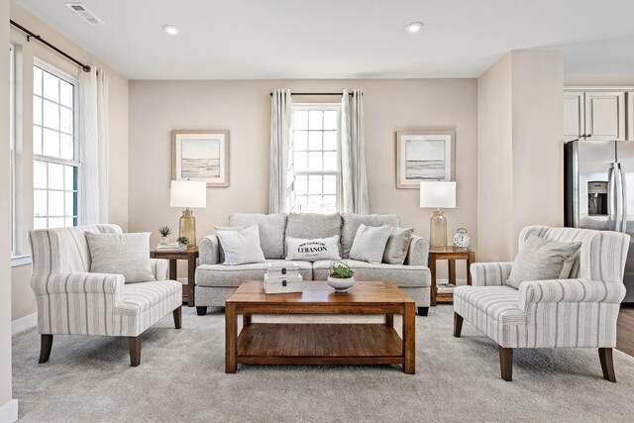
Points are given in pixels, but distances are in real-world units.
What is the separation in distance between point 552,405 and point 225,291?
104 inches

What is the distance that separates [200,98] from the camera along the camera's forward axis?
4965mm

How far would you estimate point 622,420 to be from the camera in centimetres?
189

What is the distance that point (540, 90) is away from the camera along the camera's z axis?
412 cm

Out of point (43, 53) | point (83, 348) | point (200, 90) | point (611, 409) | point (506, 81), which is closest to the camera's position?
point (611, 409)

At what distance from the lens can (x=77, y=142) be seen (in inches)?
163

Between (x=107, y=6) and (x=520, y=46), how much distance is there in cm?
380

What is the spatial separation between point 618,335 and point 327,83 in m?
3.89

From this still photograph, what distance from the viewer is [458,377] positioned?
2340 mm

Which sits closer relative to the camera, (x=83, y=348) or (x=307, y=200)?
(x=83, y=348)

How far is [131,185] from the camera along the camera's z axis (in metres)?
4.97

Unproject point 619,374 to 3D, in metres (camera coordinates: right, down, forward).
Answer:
(1.83, 0.99, 2.40)

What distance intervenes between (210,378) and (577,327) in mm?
2158

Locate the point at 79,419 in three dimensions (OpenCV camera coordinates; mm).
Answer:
(-1124, 986, 1880)

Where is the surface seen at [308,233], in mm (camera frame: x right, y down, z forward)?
(-94, 242, 4410)

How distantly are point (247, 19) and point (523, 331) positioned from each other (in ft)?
10.3

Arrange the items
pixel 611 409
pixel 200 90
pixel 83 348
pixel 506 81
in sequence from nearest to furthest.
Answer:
1. pixel 611 409
2. pixel 83 348
3. pixel 506 81
4. pixel 200 90

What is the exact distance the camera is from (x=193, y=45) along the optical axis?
3.93 m

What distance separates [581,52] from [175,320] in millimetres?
4772

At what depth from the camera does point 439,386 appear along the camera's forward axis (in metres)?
2.22

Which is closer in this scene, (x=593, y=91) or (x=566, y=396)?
(x=566, y=396)

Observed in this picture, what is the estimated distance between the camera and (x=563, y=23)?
137 inches

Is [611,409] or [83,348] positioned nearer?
[611,409]
